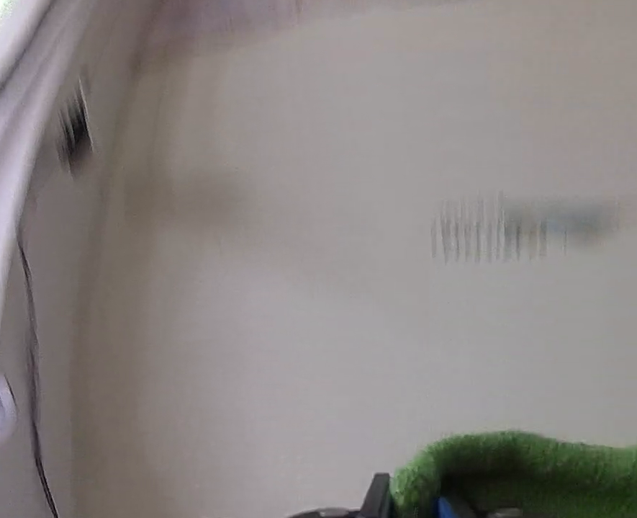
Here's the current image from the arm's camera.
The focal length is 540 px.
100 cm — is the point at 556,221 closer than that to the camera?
yes
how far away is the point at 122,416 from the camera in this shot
It's 62.2 cm away.
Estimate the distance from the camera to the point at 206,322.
It's roughly 61.5 cm from the lens.
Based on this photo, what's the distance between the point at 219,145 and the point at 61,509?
approx 50.8 cm
